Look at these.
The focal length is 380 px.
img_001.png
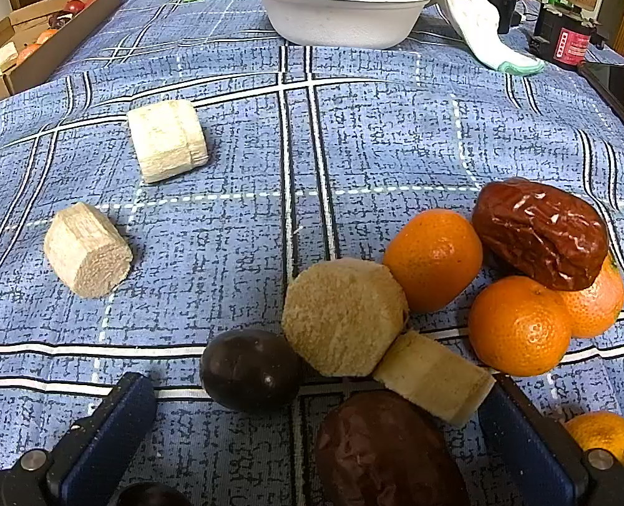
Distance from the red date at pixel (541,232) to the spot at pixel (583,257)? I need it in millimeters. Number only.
15
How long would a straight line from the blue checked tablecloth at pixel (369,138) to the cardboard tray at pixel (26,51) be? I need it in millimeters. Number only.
328
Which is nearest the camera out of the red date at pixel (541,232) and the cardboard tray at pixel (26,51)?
red date
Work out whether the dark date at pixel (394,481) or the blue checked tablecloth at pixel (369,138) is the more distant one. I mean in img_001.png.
blue checked tablecloth
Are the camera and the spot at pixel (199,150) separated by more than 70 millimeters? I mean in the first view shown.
Yes
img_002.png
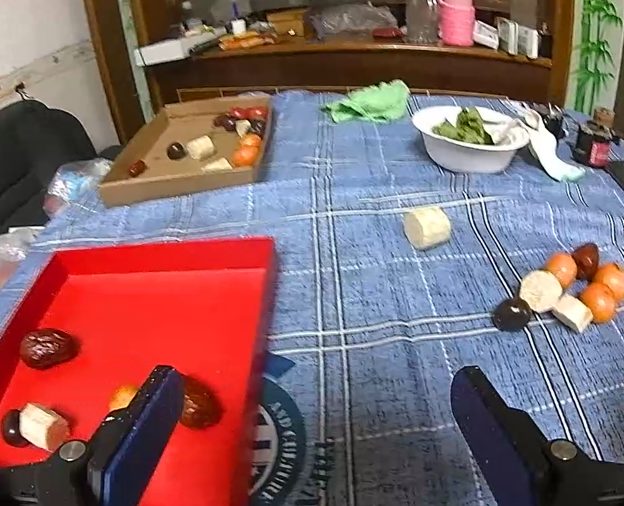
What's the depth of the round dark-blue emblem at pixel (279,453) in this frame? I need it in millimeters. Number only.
203
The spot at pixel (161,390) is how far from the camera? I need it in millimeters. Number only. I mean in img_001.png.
111
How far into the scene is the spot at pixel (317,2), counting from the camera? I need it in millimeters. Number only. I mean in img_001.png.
206
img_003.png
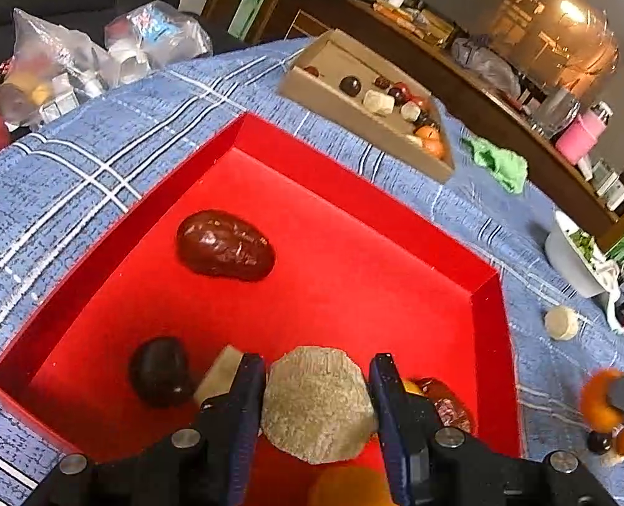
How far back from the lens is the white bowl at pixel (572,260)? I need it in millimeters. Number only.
430
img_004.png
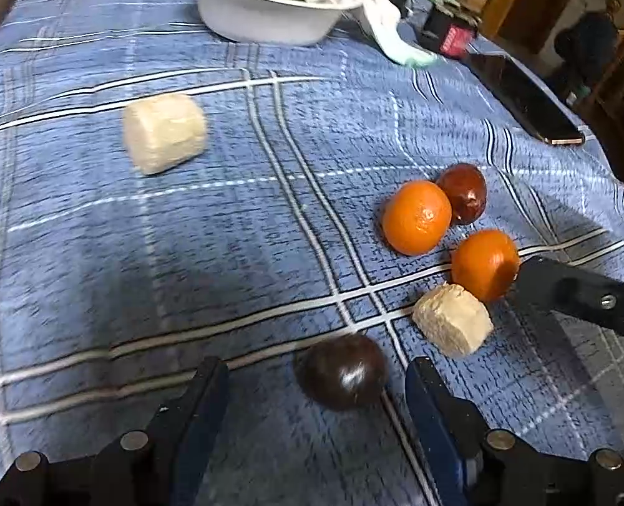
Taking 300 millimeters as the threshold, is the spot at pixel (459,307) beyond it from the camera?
No
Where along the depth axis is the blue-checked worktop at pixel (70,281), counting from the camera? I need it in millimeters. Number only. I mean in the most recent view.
129
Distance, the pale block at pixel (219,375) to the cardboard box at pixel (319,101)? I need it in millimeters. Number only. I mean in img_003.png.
300
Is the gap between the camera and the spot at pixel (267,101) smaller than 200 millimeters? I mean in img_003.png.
No
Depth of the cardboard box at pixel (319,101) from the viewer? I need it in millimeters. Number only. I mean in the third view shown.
358
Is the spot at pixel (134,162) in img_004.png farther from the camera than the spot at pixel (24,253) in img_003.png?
Yes
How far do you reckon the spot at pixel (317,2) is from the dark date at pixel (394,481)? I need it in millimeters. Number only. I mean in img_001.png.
250
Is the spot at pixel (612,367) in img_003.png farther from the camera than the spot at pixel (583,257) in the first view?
Yes
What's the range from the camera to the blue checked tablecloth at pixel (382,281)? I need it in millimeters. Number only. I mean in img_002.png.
310
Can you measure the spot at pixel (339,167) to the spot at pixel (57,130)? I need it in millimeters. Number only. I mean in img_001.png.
179
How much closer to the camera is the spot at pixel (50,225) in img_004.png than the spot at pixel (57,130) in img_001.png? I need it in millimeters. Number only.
56
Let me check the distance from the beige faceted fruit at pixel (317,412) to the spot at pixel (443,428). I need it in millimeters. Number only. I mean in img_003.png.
35
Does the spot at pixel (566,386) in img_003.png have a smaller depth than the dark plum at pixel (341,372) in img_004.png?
No
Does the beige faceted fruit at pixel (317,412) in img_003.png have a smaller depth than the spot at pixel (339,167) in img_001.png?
Yes
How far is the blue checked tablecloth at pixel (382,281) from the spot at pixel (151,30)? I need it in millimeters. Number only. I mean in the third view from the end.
1226
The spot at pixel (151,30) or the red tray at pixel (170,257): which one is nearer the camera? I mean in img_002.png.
red tray at pixel (170,257)
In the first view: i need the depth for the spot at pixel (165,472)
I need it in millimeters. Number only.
95
